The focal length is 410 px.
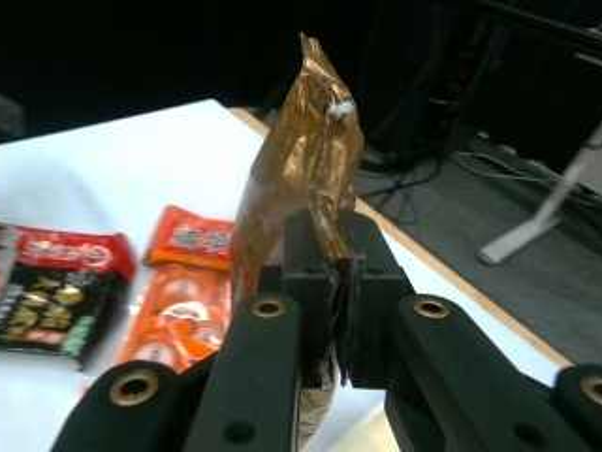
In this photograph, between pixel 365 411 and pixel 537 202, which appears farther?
pixel 537 202

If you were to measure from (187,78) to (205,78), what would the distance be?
0.08 meters

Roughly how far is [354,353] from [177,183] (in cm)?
52.4

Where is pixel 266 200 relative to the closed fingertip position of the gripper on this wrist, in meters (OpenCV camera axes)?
(-0.015, -0.014, 0.006)

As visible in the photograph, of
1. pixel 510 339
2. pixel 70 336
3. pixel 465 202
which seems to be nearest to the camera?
pixel 70 336

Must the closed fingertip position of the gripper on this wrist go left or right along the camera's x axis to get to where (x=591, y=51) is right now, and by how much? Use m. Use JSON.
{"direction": "right", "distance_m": 0.609}

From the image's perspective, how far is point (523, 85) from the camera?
1.93 meters

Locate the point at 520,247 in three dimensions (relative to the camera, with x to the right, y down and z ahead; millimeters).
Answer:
(818, 81, 1557)

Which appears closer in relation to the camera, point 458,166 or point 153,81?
point 153,81

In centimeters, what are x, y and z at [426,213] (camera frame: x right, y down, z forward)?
(50.1, -4.9, 166.7)

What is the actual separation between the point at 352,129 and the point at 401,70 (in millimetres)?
1535

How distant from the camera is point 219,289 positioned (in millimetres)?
416

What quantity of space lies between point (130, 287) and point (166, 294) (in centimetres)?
5.3

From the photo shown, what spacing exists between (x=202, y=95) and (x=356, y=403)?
1.41 metres

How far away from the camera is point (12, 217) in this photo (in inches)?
18.48

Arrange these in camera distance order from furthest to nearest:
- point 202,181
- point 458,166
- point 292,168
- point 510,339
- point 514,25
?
point 458,166 → point 514,25 → point 202,181 → point 510,339 → point 292,168

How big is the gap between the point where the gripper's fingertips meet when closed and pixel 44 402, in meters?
0.33

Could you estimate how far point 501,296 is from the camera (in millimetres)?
1390

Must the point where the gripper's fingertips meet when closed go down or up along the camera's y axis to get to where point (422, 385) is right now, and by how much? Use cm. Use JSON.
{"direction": "down", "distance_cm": 1.7}

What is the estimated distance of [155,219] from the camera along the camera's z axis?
0.51 meters

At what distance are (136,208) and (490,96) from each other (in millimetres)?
2029

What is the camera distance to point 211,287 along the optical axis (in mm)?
415

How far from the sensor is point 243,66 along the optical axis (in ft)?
5.28

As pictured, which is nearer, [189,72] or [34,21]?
[34,21]

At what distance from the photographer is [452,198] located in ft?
5.80

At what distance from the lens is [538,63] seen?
184.7cm

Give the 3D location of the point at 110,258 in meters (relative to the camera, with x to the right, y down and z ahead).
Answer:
(-0.199, 0.034, 0.417)
